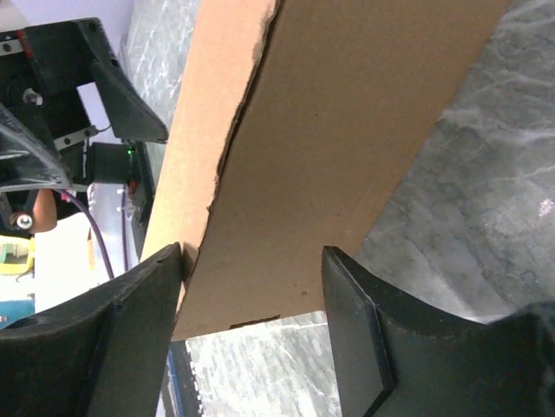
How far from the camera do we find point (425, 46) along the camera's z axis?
129 millimetres

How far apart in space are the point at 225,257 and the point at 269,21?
0.280ft

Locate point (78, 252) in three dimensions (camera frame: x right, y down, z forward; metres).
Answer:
(-1.513, 0.332, 2.808)

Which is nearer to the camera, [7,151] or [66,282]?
[7,151]

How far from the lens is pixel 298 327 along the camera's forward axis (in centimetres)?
23.5

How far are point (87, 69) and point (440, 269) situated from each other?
1.034 ft

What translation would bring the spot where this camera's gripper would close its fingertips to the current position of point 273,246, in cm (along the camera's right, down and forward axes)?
(0.8, -0.2, 0.9)

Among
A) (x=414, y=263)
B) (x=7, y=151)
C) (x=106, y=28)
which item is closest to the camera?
(x=414, y=263)

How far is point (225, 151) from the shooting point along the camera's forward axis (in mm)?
122

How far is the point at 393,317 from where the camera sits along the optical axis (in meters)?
0.075

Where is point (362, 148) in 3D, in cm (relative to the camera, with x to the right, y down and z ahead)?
(3.3, -2.3, 14.7)

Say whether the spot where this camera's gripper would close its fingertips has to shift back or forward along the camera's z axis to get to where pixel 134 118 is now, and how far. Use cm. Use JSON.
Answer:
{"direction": "forward", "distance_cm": 16.3}

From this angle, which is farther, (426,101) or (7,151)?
(7,151)

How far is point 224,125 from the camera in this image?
119 millimetres

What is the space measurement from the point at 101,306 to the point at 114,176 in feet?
1.684

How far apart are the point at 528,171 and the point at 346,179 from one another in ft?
0.205

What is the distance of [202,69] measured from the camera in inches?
5.26

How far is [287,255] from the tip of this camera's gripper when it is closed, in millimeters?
23

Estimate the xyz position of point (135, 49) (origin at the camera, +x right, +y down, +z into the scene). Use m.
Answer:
(-0.242, -0.269, 0.630)

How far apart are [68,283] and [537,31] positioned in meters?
3.020

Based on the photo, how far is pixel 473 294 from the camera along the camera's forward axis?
0.473ft

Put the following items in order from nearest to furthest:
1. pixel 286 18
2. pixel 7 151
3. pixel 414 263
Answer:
pixel 286 18 < pixel 414 263 < pixel 7 151

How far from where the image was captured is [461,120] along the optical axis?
149 mm

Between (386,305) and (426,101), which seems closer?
(386,305)

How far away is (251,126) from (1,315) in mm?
2944

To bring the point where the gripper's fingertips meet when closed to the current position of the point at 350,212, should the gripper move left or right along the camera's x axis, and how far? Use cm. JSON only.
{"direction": "right", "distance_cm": 4.2}

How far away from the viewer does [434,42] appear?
13.0cm
